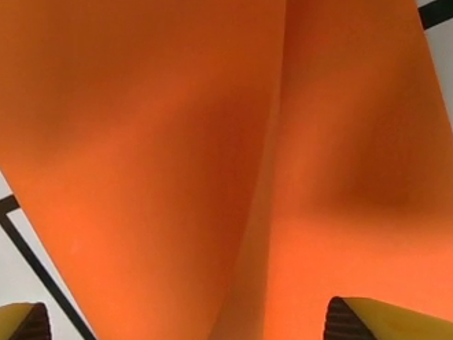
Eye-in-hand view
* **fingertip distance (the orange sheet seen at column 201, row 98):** 0.04 m
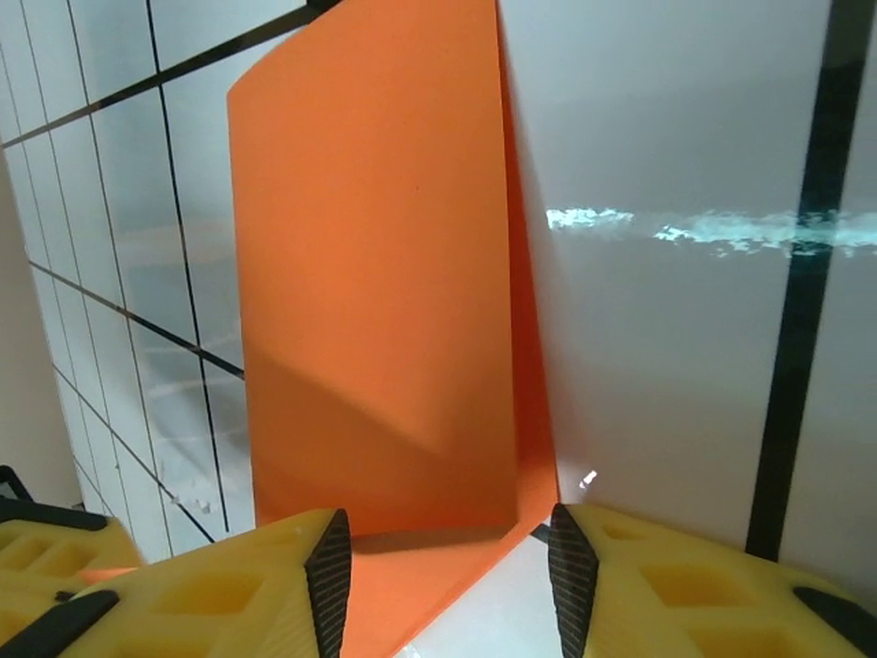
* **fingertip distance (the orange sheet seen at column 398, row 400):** 0.03 m
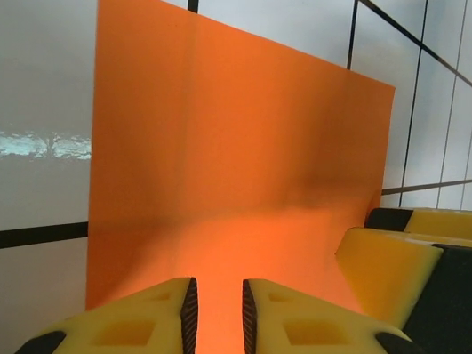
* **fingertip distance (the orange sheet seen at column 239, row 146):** 0.05 m
